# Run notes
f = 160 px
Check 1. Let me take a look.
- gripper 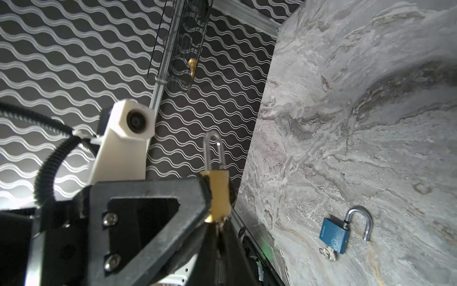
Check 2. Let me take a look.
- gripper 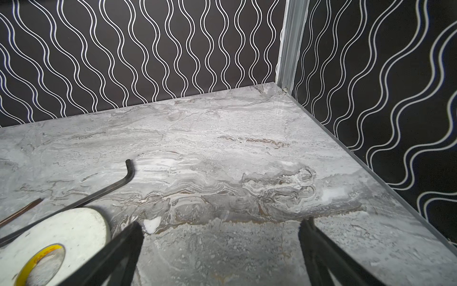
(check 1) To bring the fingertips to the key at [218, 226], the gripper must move 0.0 cm right, 1.1 cm up and 0.6 cm back.
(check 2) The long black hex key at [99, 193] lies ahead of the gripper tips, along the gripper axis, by 10.6 cm.
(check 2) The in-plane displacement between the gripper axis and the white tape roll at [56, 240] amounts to 18.1 cm left and 8.7 cm down.
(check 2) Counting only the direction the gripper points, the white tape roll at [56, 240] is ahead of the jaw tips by 5.2 cm.
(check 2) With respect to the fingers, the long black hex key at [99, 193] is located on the left.
